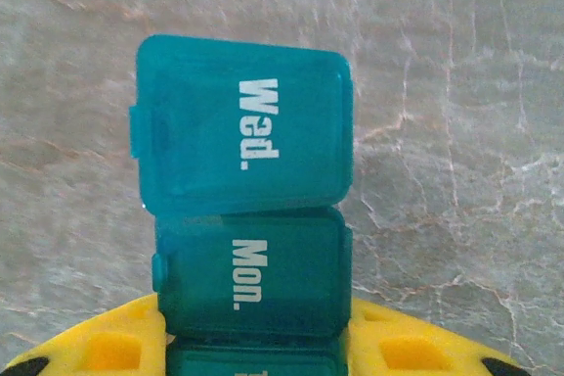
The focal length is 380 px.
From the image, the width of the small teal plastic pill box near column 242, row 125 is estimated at 4.3 cm.
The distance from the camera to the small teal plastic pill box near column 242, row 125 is 7.3 cm.
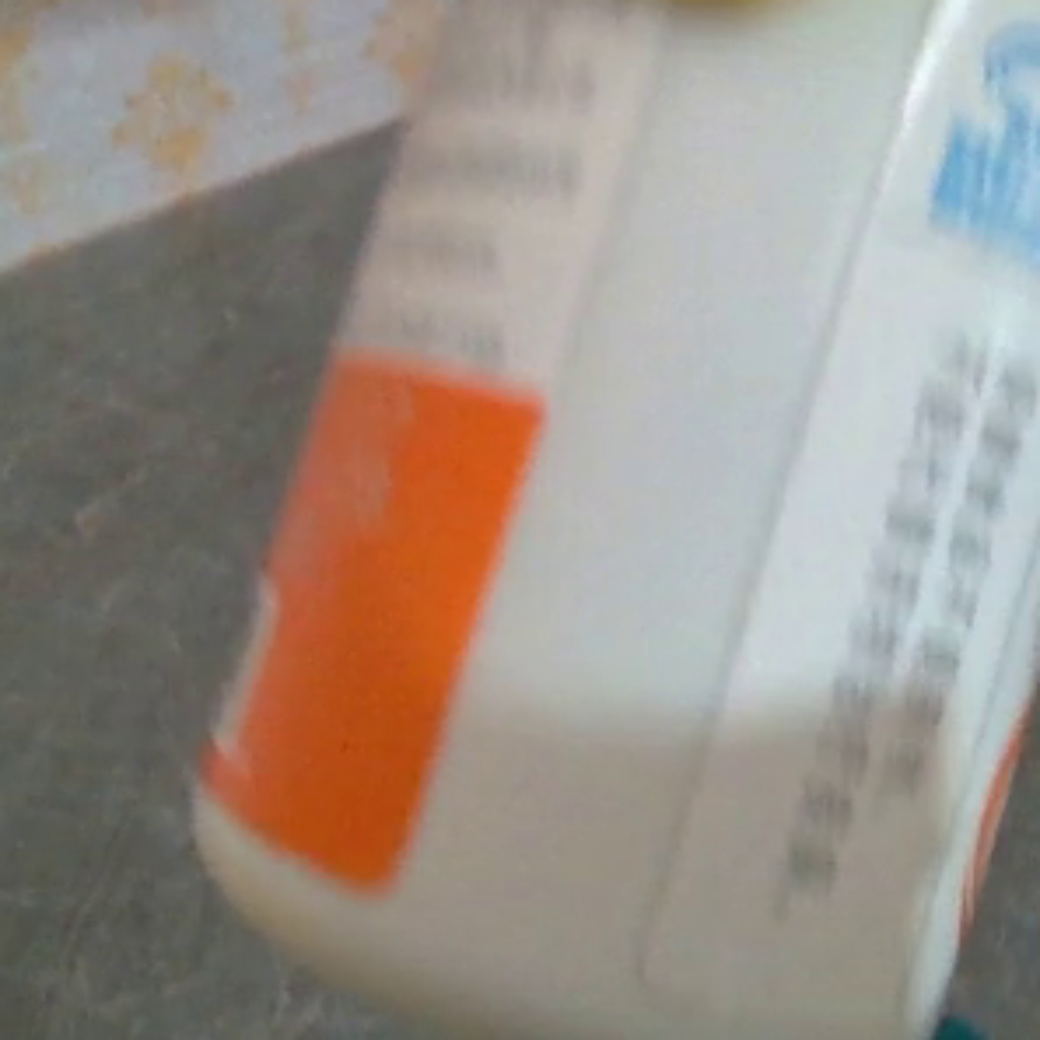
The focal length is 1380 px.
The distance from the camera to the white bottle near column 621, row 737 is 6.1 cm.
